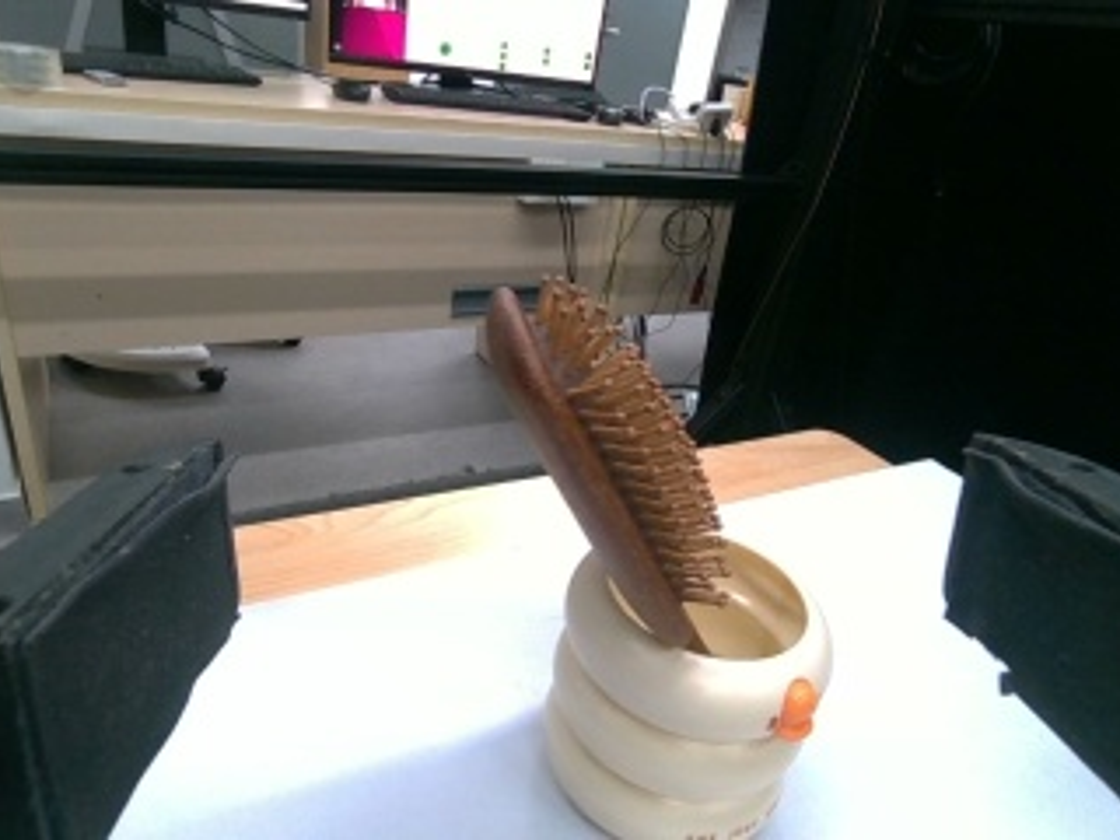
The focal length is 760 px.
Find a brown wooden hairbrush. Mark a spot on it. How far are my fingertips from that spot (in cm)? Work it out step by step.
Where the fingertips would meet: pixel (579, 463), depth: about 11.2 cm
Brown wooden hairbrush: pixel (586, 397), depth: about 20.8 cm
Ahead = object depth - fingertip depth = 20.8 - 11.2 = 9.6 cm
Right of the fingertips: about 1.1 cm
Down from the fingertips: about -1.3 cm
Total distance = sqrt(ahead^2 + right^2 + down^2) = sqrt(9.6^2 + 1.1^2 + (-1.3)^2) = 9.7 cm
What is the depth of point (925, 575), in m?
0.49
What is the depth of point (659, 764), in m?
0.27
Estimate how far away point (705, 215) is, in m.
1.71
